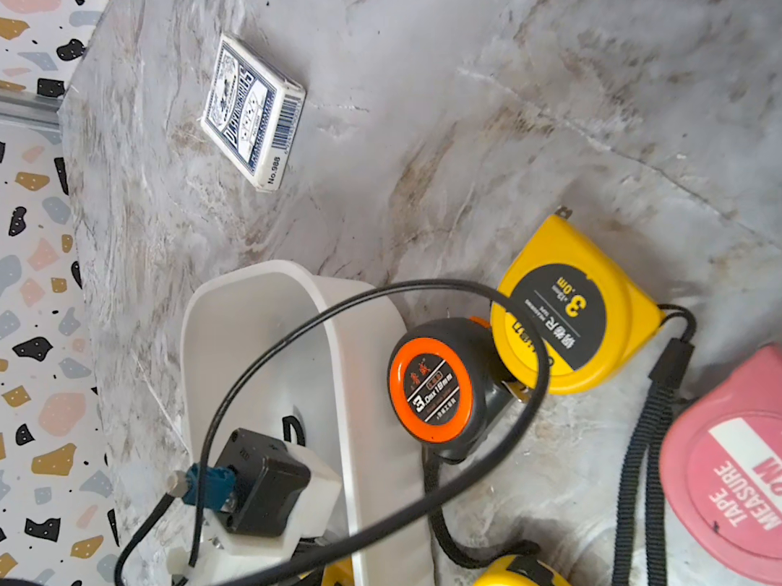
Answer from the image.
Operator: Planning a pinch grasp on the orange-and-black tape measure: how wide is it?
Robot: Around 5.5 centimetres, I'd say.
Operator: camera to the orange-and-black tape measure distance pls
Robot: Estimated at 21.5 centimetres.
